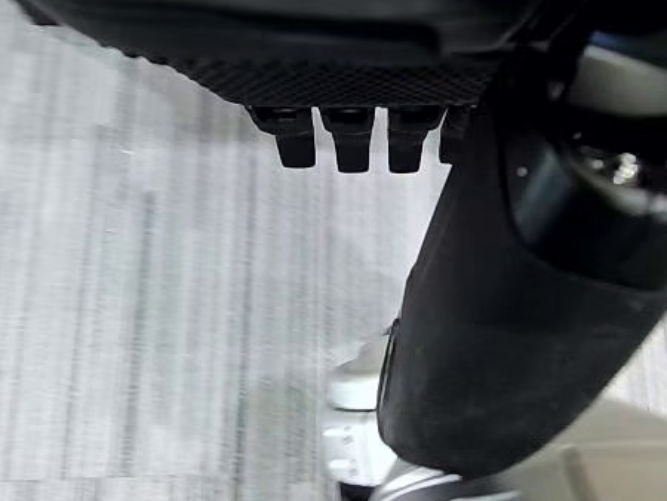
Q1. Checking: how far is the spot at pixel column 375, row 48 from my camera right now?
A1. Roughly 57 mm from the viewpoint.

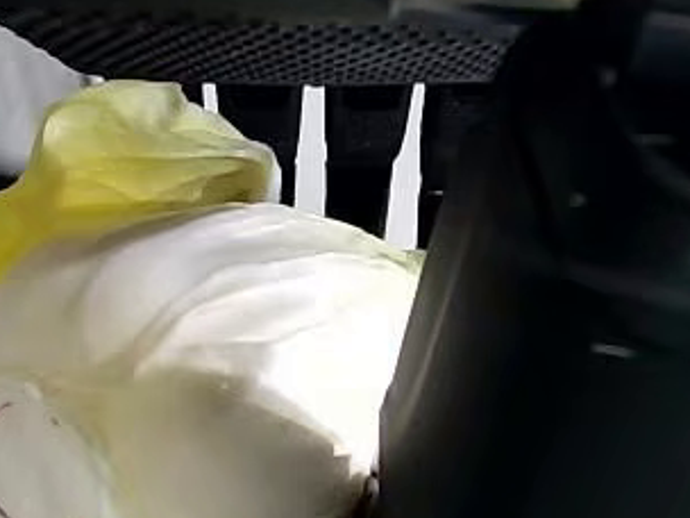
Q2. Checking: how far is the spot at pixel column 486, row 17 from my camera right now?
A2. Roughly 59 mm from the viewpoint.

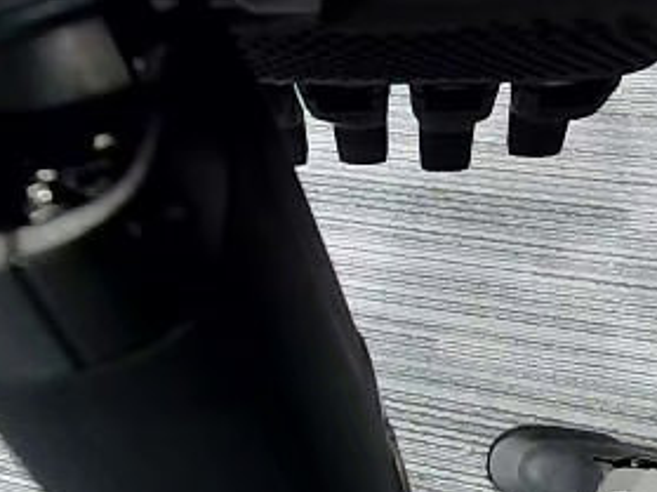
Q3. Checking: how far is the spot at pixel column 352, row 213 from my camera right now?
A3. Roughly 671 mm from the viewpoint.

